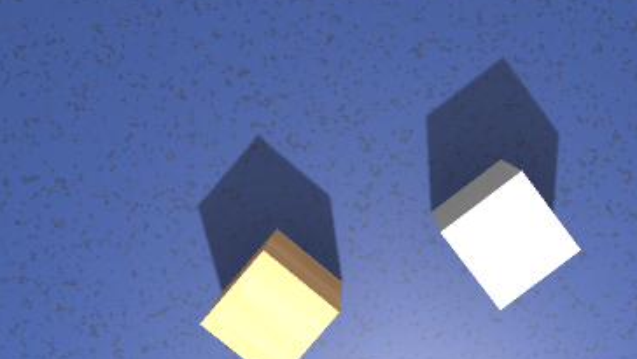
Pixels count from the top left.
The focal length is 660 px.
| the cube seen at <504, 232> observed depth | 252mm. |
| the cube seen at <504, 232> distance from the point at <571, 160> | 60mm. |
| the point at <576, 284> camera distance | 292mm. |
